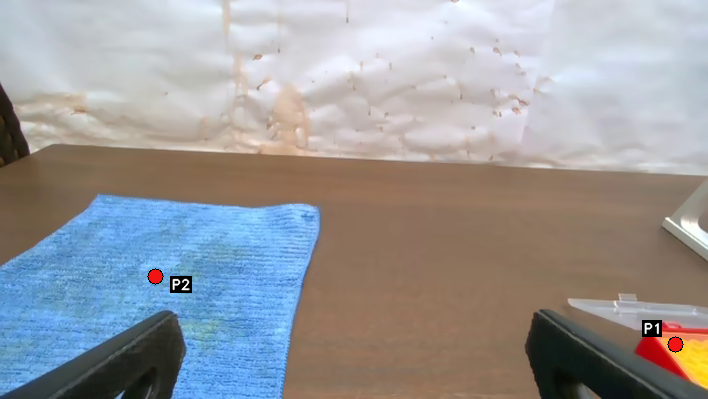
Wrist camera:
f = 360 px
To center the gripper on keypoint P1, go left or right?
right

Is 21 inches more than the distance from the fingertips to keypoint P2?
yes

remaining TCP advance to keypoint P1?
4.5 inches

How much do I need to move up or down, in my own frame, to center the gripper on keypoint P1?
down 4.7 inches

